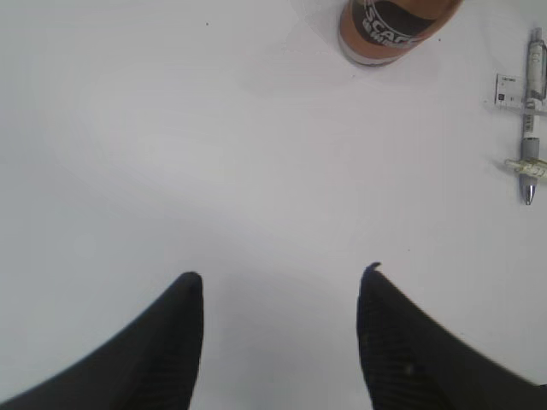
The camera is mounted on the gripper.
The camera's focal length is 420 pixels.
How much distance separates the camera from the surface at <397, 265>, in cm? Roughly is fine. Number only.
33
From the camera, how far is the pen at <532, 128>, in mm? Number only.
345
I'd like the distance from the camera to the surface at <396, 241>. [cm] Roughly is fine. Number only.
33
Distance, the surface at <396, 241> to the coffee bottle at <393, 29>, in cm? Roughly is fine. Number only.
16
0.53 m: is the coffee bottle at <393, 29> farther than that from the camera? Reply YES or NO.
NO.
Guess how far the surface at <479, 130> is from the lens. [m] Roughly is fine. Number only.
0.35
